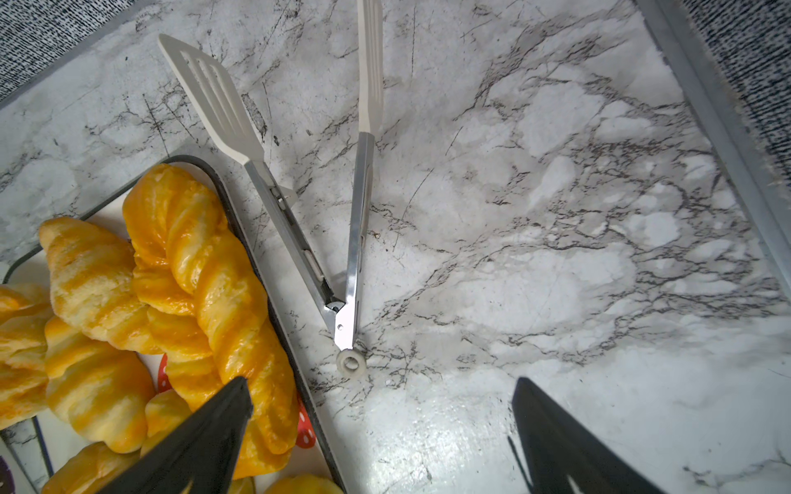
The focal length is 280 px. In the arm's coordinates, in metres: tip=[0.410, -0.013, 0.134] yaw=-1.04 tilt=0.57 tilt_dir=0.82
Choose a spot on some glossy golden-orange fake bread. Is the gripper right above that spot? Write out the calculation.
Glossy golden-orange fake bread: pixel (205, 264)
Where the gripper would land: (409, 319)
Gap right in the image ~ -0.140 m
Gap up in the image ~ 0.040 m
Image right, in the arm's axes = (cos(yaw), sin(yaw)) = (cos(-1.04), sin(-1.04)) = (0.506, -0.862)
Image up, in the arm's axes = (-sin(yaw), cos(yaw)) = (0.862, 0.506)
Move = gap right * image right + gap up * image up = -0.140 * (0.506, -0.862) + 0.040 * (0.862, 0.506) = (-0.036, 0.141) m
Target = tip + move = (0.410, -0.013) + (-0.036, 0.141) = (0.374, 0.128) m
Distance to move = sqrt((-0.036)**2 + 0.141**2) = 0.146 m
Lined up (within 0.02 m)? 0.146 >= 0.02, so no
